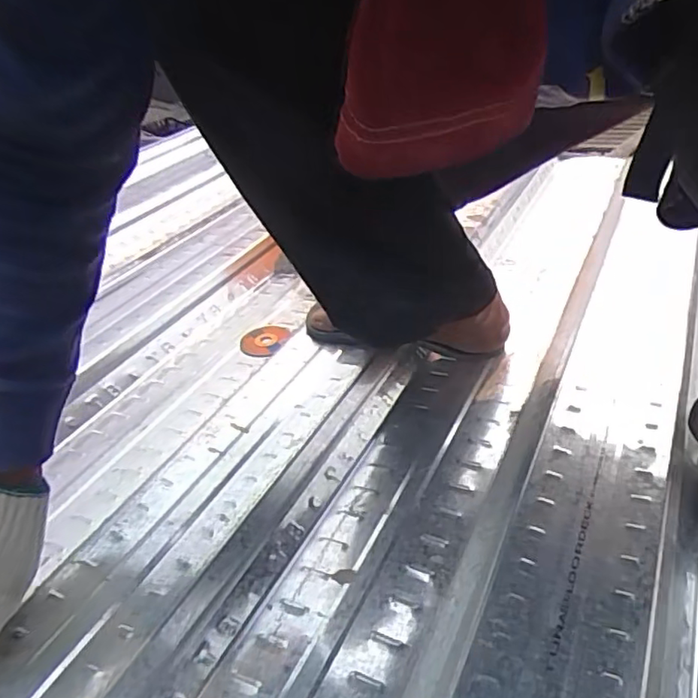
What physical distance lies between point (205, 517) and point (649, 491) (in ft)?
1.29

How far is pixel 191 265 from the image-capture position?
3.158 ft

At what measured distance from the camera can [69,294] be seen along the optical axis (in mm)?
435

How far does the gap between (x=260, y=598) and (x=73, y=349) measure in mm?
253

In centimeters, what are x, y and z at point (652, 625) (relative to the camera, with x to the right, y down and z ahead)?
(21.7, 19.8, 39.1)

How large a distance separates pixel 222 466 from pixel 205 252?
1.651 feet

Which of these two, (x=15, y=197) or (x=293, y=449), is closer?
(x=15, y=197)

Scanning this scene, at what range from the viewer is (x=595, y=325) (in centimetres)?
69.6

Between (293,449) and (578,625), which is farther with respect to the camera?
(293,449)

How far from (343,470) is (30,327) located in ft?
1.03

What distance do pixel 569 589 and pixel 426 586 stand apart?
0.12m

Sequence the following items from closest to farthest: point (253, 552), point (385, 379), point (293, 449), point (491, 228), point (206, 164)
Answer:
1. point (253, 552)
2. point (293, 449)
3. point (385, 379)
4. point (491, 228)
5. point (206, 164)

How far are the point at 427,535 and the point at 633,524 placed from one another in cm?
17.7

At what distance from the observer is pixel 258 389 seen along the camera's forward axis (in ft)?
2.19

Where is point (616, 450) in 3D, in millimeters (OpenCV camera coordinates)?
(251, 95, 527)

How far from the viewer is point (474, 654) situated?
39.0 cm

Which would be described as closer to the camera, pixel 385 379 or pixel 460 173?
pixel 460 173

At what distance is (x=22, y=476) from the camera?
16.88 inches

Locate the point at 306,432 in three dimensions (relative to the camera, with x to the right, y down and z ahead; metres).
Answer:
(-0.043, 0.087, 0.605)

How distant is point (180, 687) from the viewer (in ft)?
1.41

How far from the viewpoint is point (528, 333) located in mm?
831

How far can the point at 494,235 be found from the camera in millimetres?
1007

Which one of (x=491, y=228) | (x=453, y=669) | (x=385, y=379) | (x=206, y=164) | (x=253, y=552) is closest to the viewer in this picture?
(x=453, y=669)
